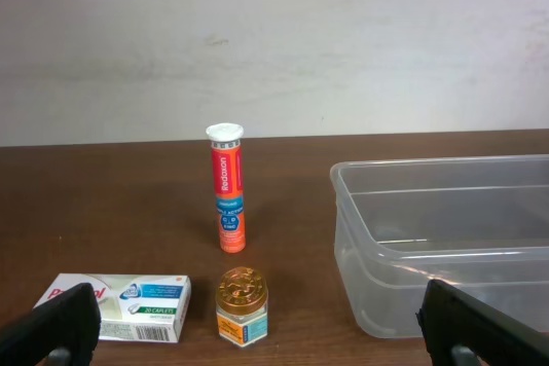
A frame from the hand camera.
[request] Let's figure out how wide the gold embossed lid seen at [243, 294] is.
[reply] 3.7 cm.
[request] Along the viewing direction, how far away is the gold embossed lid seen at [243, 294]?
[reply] 24.5 cm.
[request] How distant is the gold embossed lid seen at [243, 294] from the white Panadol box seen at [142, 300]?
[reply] 8.6 cm.
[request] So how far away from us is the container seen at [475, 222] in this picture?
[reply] 35.4 cm.
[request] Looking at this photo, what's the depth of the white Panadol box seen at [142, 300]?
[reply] 26.6 cm.
